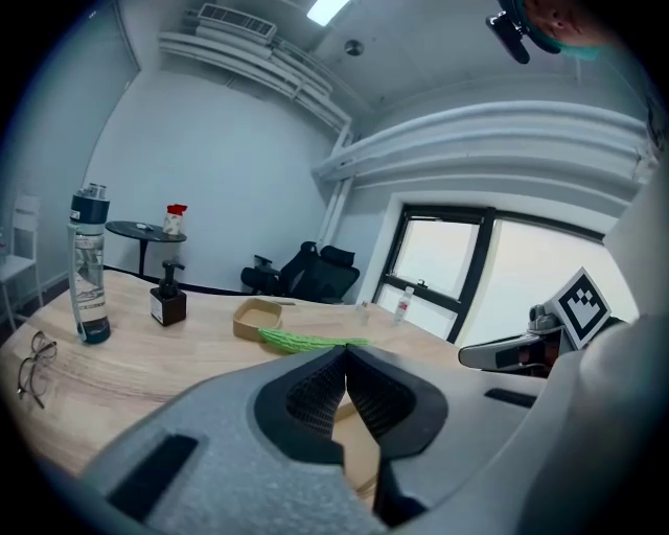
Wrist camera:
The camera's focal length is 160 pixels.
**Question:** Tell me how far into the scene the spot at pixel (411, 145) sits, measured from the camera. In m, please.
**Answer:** The depth is 1.03 metres.

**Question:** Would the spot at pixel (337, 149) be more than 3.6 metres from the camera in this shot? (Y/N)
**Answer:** N

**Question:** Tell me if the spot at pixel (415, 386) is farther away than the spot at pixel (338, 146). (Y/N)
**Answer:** N

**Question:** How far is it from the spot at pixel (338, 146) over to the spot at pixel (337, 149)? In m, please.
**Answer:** My estimate is 0.05 metres.

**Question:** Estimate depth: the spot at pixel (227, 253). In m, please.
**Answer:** The camera is 1.67 metres from the spot at pixel (227, 253).

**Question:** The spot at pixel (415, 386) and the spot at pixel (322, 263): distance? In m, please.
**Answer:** It comes to 1.44 metres.

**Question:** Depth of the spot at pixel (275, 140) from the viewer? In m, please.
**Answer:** Close to 1.63 metres.

